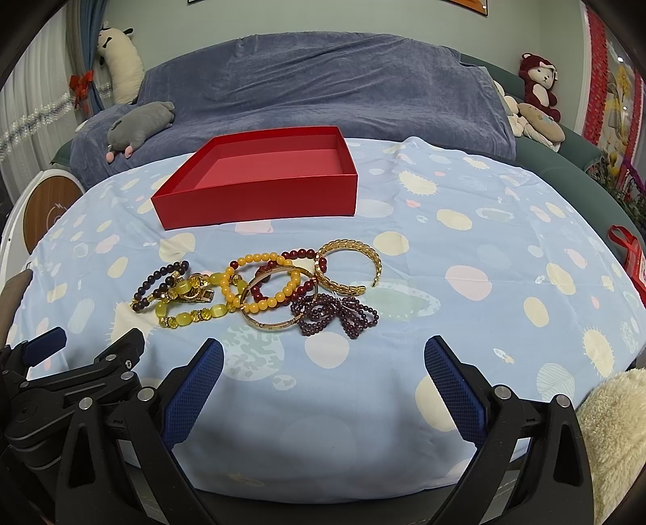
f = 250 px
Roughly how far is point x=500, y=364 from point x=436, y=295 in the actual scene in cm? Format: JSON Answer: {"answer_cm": 8.0}
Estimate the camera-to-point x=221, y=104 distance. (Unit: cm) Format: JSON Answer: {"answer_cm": 105.5}
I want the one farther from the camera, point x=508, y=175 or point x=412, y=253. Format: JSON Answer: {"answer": "point x=508, y=175"}
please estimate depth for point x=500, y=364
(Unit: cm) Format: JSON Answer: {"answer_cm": 14.3}
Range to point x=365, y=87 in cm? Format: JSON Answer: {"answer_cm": 100.9}
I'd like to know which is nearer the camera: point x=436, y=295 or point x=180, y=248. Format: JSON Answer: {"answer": "point x=436, y=295"}
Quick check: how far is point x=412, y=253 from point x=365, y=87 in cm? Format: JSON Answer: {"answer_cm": 121.2}
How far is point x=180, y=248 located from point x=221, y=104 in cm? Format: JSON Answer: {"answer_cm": 126.8}
